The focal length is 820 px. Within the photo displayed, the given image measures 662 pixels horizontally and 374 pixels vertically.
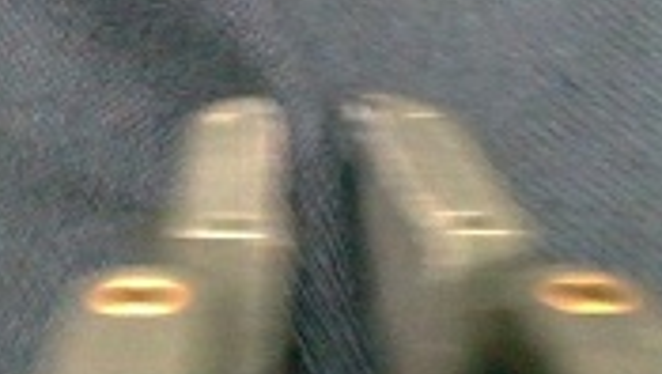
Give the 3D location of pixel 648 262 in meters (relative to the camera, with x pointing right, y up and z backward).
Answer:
(0.039, -0.009, -0.107)

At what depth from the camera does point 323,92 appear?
106 millimetres

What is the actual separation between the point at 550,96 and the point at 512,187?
1.5 cm

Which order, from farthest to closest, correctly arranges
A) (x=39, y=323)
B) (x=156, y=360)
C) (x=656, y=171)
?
(x=656, y=171), (x=39, y=323), (x=156, y=360)

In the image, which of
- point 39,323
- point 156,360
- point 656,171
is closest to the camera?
point 156,360

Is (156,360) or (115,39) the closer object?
(156,360)

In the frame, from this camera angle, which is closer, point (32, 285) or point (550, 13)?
point (32, 285)

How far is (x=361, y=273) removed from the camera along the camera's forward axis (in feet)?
0.313

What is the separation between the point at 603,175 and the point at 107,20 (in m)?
0.067

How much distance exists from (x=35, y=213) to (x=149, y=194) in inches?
0.53

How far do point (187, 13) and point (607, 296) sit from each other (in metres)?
0.061

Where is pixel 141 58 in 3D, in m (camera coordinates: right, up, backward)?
(-0.024, 0.017, -0.103)

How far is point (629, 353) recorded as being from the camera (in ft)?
0.214

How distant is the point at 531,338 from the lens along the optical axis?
0.223 ft

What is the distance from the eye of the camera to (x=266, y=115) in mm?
96

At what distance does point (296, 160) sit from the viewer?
0.100 metres

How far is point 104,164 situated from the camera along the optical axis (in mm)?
96

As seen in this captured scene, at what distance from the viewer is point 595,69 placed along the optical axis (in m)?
0.117

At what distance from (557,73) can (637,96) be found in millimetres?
11

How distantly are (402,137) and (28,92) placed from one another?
0.047m

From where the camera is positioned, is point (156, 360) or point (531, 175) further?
point (531, 175)

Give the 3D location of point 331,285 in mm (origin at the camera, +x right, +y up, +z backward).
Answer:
(0, -11, -96)

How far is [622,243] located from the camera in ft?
0.352
